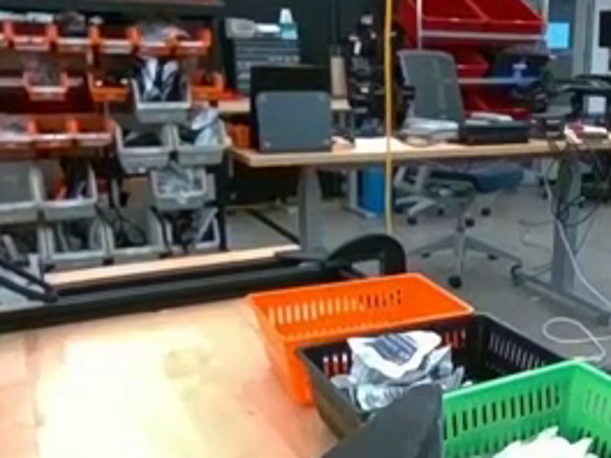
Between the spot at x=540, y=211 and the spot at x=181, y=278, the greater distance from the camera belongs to the spot at x=540, y=211.
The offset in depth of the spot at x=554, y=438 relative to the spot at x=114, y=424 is -127 mm.
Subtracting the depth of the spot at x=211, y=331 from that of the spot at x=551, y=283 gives 2208 mm.
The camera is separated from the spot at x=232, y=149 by 2313 mm.
